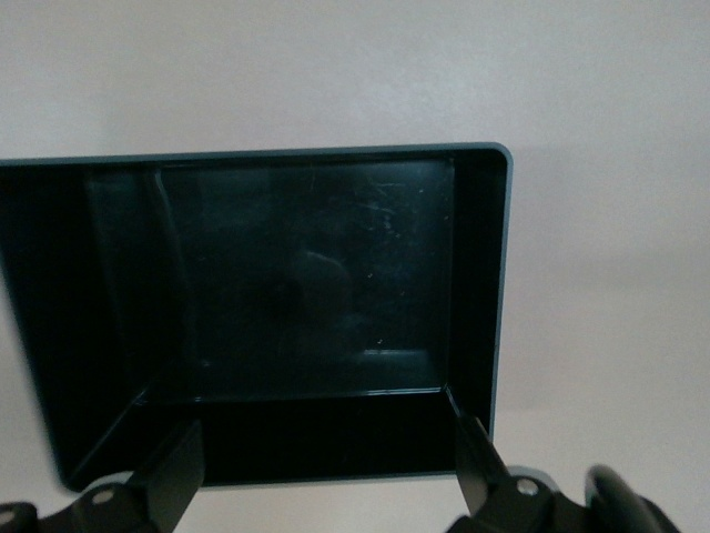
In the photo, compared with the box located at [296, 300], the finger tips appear lower.
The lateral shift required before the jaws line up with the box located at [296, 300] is 4.1 centimeters to the left.
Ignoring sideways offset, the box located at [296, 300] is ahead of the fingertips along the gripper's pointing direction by 21.7 centimeters.
